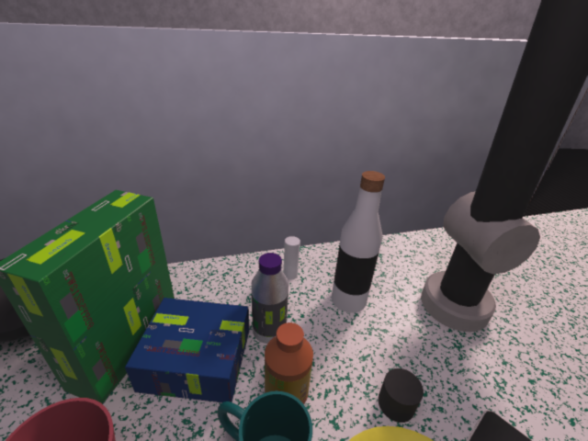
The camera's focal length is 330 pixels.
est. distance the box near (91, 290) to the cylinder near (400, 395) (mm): 363
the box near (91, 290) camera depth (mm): 348
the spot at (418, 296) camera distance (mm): 579
